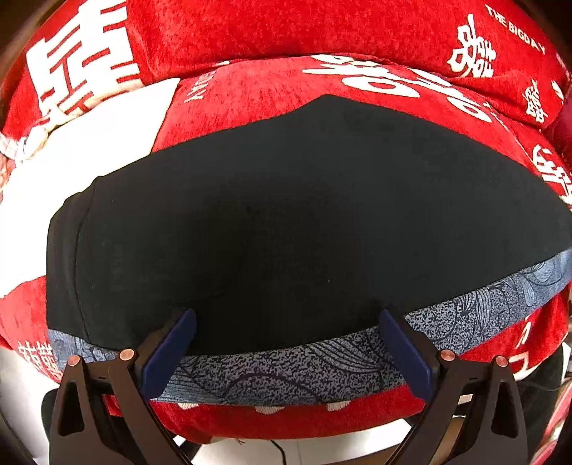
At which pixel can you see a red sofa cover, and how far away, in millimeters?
(250, 86), 232 millimeters

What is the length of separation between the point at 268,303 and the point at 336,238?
5.0 cm

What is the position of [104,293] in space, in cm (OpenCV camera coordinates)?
(-12.3, 3.3, 10.7)

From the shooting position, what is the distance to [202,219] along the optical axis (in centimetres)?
12.3

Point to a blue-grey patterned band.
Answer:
(321, 365)

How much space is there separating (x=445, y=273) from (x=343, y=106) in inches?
5.65

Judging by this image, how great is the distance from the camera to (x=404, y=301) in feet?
0.345

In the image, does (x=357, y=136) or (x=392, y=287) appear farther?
(x=357, y=136)

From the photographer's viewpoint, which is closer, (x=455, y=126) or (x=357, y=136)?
(x=357, y=136)

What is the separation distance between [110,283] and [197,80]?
0.357 metres

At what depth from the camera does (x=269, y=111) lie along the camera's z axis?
19.7 cm

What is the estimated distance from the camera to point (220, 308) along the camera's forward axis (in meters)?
0.107

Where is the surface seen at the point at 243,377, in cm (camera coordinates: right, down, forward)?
(-2.2, 6.7, 9.5)

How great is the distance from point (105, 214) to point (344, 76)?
1.103 feet

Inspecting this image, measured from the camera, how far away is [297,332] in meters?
0.103

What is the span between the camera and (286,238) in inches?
4.64

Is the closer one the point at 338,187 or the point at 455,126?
the point at 338,187

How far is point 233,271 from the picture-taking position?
0.113 meters

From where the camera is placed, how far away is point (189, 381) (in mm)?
94
